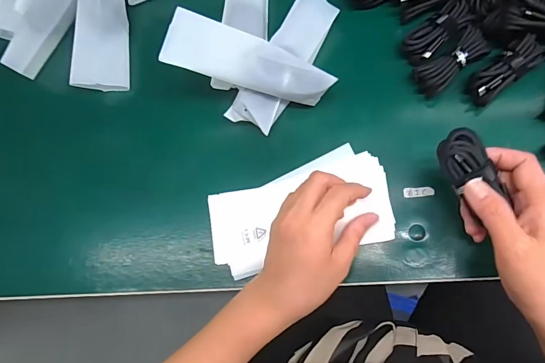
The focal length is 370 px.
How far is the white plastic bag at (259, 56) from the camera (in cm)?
35.1
